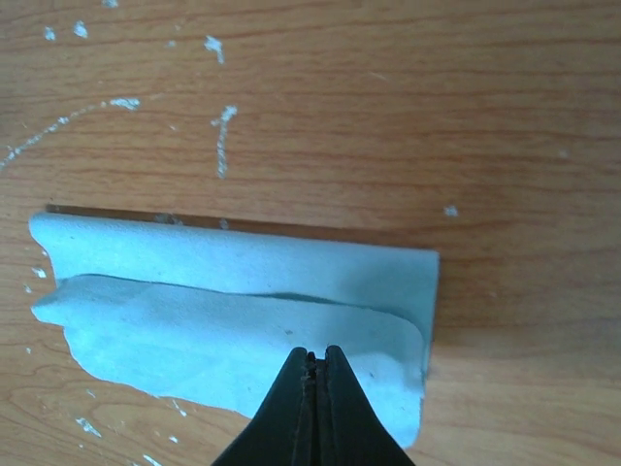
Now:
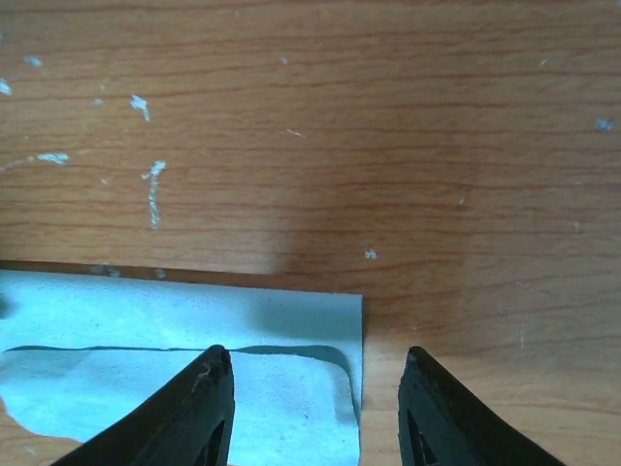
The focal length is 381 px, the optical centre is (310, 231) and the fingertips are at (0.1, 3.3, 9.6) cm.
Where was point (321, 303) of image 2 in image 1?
[393, 260]
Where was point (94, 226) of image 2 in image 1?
[161, 174]
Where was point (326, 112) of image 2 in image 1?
[414, 51]
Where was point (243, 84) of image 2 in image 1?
[323, 22]
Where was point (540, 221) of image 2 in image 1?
out of view
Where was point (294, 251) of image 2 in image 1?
[366, 205]
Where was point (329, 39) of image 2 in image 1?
out of view
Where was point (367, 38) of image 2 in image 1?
out of view
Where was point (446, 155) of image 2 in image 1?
[550, 101]
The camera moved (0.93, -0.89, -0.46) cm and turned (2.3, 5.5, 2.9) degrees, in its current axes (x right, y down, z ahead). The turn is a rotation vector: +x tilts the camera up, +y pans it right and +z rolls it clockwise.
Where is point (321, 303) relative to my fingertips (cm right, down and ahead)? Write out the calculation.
In image 1: (393, 260)
Lens distortion: small
With the camera's turn undone = (393, 260) rotated by (-2.3, -5.5, -2.9) degrees = (357, 272)
Disparity in x = 357 - 321 = 36 px
Pixels from centre = 357 - 310 = 47 px
Depth = (focal length × move right - pixels from centre × move ahead) / disparity = (381 × 0.93 - 47 × (-0.46)) / 36 = (354.33 - (-21.62)) / 36 = 375.95 / 36 = 10.4 cm
Right of the camera = (x - centre x) × depth / focal length = (321 - 310) × 10.4 / 381 = 0.3 cm
Down from the camera = (y - centre y) × depth / focal length = (303 - 231) × 10.4 / 381 = 2.0 cm
Offset = (right, down, depth) - fingertips = (0.3, 2.0, 10.4) - (0.1, 3.3, 9.6) = (0.2, -1.3, 0.8) cm
Between the fingers? maybe
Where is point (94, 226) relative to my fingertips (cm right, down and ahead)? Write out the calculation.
In image 1: (161, 174)
Lens distortion: small
With the camera's turn undone = (161, 174) rotated by (-2.3, -5.5, -2.9) degrees = (115, 196)
Disparity in y = 196 - 226 = -30 px
Pixels from centre = 196 - 231 = -35 px
Depth = (focal length × move down - pixels from centre × move ahead) / disparity = (381 × (-0.89) - (-35) × (-0.46)) / (-30) = (-339.09 - 16.1) / (-30) = -355.19 / (-30) = 11.8 cm
Right of the camera = (x - centre x) × depth / focal length = (94 - 310) × 11.8 / 381 = -6.7 cm
Down from the camera = (y - centre y) × depth / focal length = (226 - 231) × 11.8 / 381 = -0.2 cm
Offset = (right, down, depth) - fingertips = (-6.7, -0.2, 11.8) - (0.1, 3.3, 9.6) = (-6.8, -3.5, 2.2) cm
Between the fingers? no
